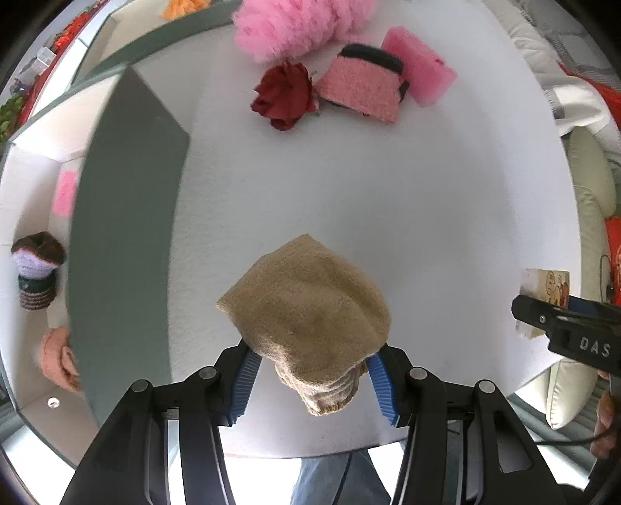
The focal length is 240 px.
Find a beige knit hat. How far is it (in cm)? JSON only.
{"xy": [302, 307], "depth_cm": 8.7}
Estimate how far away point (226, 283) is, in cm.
15.6
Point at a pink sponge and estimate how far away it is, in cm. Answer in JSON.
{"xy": [430, 77], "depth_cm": 13.2}
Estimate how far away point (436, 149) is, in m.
0.165
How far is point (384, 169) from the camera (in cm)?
16.1
